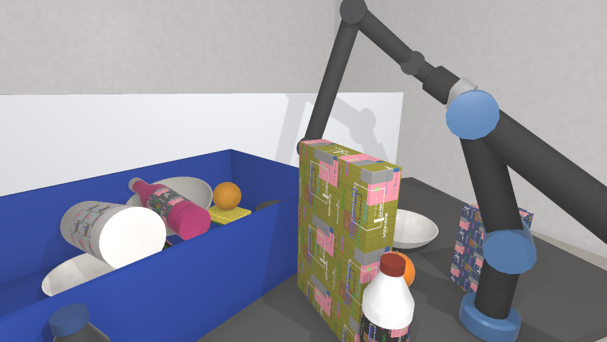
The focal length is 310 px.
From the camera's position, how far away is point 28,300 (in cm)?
55.2

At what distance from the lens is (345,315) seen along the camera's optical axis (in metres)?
0.462

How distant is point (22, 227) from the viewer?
599 millimetres

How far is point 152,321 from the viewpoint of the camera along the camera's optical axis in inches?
16.31

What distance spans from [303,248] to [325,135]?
0.716 m

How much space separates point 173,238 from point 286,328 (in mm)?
399

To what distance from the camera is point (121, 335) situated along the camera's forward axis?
385 millimetres

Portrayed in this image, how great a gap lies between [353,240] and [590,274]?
0.606m

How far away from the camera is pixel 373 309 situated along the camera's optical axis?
372 millimetres

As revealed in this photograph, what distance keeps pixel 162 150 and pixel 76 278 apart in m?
0.506

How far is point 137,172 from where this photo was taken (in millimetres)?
741

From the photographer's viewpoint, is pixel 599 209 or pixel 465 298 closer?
pixel 599 209

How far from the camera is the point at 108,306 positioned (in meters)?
0.365

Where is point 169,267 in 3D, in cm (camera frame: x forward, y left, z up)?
(41.5, 18.0, -12.8)

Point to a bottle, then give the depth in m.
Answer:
(173, 208), 0.529 m

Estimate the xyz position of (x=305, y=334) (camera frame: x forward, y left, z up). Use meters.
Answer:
(0.496, -0.004, -0.260)

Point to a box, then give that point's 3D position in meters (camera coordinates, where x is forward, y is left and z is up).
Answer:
[343,229], at (0.436, -0.056, -0.081)

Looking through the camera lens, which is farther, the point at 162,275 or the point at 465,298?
the point at 465,298

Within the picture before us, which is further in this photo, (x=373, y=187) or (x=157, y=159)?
(x=157, y=159)
